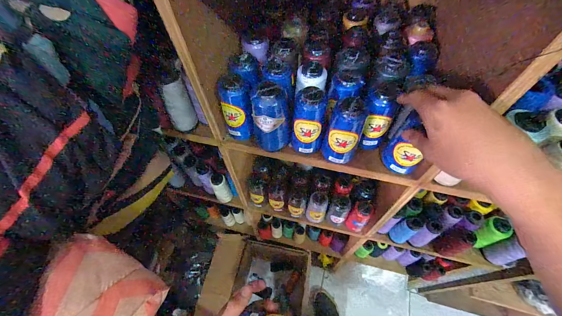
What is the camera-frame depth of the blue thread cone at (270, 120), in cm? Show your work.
Edges: (266, 81), (275, 152)
Physical size parallel to the image plane ≈ 11.1 cm
Size in the image = √((275 - 266)² + (152 - 81)²) = 72 px
Focal length ≈ 240 px
Distance from the camera = focal length · physical size / size in the image = 240 · 11.1 / 72 = 37.0 cm
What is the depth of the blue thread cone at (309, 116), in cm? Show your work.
Edges: (312, 86), (306, 153)
Physical size parallel to the image plane ≈ 10.4 cm
Size in the image = √((312 - 306)² + (153 - 86)²) = 67 px
Distance from the camera = focal length · physical size / size in the image = 240 · 10.4 / 67 = 37.3 cm
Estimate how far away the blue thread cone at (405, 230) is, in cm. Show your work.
Edges: (391, 241), (419, 216)
Physical size parallel to the image plane ≈ 9.1 cm
Size in the image = √((419 - 391)² + (241 - 216)²) = 38 px
Distance from the camera = focal length · physical size / size in the image = 240 · 9.1 / 38 = 57.5 cm
